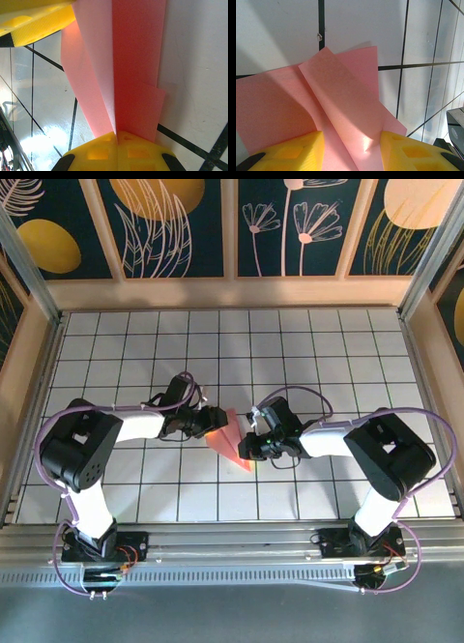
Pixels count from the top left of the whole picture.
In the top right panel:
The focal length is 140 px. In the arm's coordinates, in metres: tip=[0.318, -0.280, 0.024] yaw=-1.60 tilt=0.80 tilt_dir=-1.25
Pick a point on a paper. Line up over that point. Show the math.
Paper: at (278, 107)
Going straight down, the gripper lands at: (351, 137)
Offset right in the picture ≈ -0.038 m
Offset up in the picture ≈ 0.027 m
Picture right, in the arm's axes = (cos(yaw), sin(yaw)) = (cos(-1.60), sin(-1.60)) = (-0.029, -1.000)
Picture up, in the arm's axes = (-sin(yaw), cos(yaw)) = (1.000, -0.029)
Move = offset right · picture right + offset up · picture up = -0.038 · (-0.029, -1.000) + 0.027 · (1.000, -0.029) = (0.028, 0.037) m
Target = tip + move = (0.318, -0.280) + (0.028, 0.037) = (0.346, -0.243) m
Distance to move = √(0.028² + 0.037²) = 0.046 m
Lined up before moving (within 0.02 m)? 0.046 ≥ 0.02, so no
